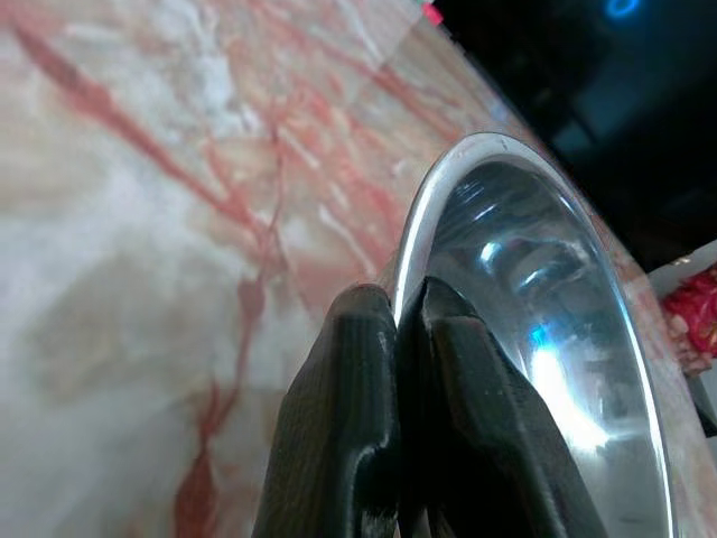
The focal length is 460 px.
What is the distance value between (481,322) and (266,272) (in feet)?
0.536

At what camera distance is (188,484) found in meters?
0.152

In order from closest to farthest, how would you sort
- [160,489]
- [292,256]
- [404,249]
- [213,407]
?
[404,249], [160,489], [213,407], [292,256]

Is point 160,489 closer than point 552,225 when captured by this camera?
Yes

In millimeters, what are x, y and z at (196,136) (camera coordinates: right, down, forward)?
(-88, -71, 239)

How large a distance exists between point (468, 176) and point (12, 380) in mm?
142

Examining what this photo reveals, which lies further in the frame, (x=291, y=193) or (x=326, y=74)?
(x=326, y=74)

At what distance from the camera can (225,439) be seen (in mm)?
170

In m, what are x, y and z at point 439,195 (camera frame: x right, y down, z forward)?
(0.017, -0.017, 0.103)

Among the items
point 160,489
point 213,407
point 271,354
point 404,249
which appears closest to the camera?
point 404,249

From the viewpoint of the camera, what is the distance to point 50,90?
193mm

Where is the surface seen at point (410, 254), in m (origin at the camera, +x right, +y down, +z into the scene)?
(0.009, -0.003, 0.089)

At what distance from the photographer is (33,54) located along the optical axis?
0.646ft

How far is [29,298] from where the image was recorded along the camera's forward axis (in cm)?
14.4

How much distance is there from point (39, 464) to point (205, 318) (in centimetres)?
7.4

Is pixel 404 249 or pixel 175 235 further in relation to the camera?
pixel 175 235

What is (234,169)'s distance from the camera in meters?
0.246

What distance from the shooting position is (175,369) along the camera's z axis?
0.544 ft

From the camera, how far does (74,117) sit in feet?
0.636

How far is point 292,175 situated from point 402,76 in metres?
0.306

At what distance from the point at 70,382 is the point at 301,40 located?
35.0cm

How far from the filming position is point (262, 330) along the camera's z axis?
8.14 inches

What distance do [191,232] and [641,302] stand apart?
77.7 cm
